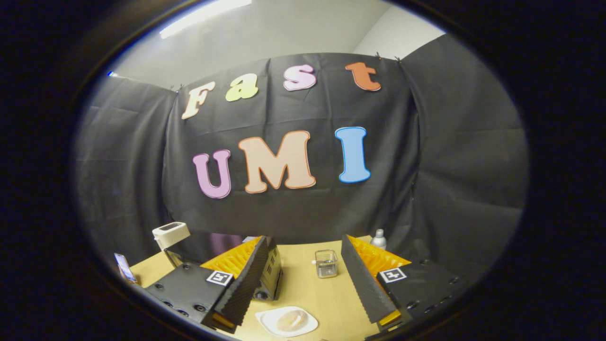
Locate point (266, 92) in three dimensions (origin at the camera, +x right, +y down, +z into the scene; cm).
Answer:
(-23.3, -56.4, 75.9)

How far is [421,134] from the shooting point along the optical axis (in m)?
0.70

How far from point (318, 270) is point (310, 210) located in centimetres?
38.2

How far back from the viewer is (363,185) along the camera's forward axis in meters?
0.77

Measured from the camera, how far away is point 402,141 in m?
0.73

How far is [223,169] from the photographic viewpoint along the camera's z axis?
794 millimetres

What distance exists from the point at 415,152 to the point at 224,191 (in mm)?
1146

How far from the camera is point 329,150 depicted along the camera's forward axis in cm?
76.3

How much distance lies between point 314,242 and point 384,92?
1.11 meters

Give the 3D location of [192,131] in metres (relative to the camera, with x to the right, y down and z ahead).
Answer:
(-0.772, -0.349, 0.801)

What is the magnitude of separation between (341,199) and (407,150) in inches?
20.02

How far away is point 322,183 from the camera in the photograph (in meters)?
0.78

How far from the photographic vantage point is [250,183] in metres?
0.79

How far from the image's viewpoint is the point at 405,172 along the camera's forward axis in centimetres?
75.6

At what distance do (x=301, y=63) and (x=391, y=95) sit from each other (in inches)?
24.34

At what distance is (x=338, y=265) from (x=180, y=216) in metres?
1.11

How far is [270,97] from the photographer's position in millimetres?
763

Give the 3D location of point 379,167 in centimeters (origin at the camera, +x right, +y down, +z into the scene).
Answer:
(38.7, -5.4, 75.6)
